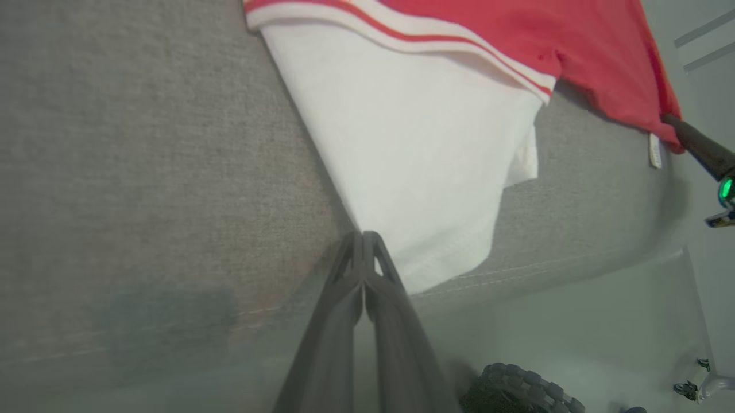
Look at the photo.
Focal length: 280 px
Compare point (443, 204) with point (136, 27): which one is closer to the camera?
Answer:
point (136, 27)
distance from point (231, 326) to point (443, 204)? I need it in m.
Answer:
0.099 meters
How far away does point (286, 194) sit from the point where this was shot? I need it in m.
Answer:
0.103 meters
In this picture, how far from the camera is point (78, 380)? I need it in m.
Answer:
0.075 meters
What's the z-distance of point (231, 326) from the camera? I need it in m.
Answer:
0.096 meters
Q: distance between point (556, 203) and point (78, 380)? I need it in m.
Answer:
0.247 meters
